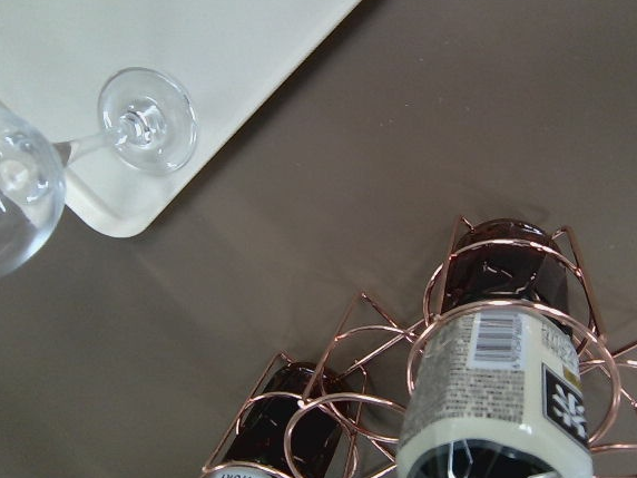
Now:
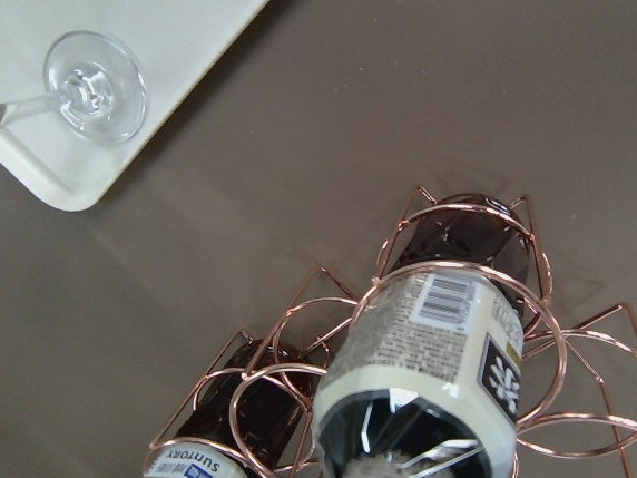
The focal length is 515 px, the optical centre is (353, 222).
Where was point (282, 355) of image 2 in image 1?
[323, 380]
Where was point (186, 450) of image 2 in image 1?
[238, 474]
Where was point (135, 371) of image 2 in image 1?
[173, 392]
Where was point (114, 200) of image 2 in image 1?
[160, 226]
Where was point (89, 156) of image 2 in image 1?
[138, 185]
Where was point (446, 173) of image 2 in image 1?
[487, 204]
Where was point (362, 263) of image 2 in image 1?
[401, 289]
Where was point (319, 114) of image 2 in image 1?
[364, 147]
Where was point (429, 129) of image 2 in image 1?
[471, 162]
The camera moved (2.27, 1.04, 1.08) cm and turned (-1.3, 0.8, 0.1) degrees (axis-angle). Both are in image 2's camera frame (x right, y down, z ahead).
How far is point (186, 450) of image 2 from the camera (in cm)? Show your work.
In image 1: (238, 474)
Lens distortion: small
With the camera's turn undone = (238, 474) rotated by (1.3, -0.8, -0.1) degrees = (232, 461)
Shift in x = 232 - 186 = 46 px
Pixels from centre = 232 - 353 = -121 px
Depth = (focal length * move right - pixels from centre * move ahead) / shift = (515 * 2.27 - (-121) * 1.08) / 46 = (1169.05 - (-130.68)) / 46 = 1299.73 / 46 = 28.3 cm
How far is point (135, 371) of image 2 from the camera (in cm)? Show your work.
In image 1: (173, 392)
Lens distortion: small
With the camera's turn undone = (173, 392) rotated by (1.3, -0.8, -0.1) degrees = (167, 380)
Shift in x = 167 - 135 = 32 px
Pixels from centre = 167 - 353 = -186 px
Depth = (focal length * move right - pixels from centre * move ahead) / shift = (515 * 2.27 - (-186) * 1.08) / 32 = (1169.05 - (-200.88)) / 32 = 1369.93 / 32 = 42.8 cm
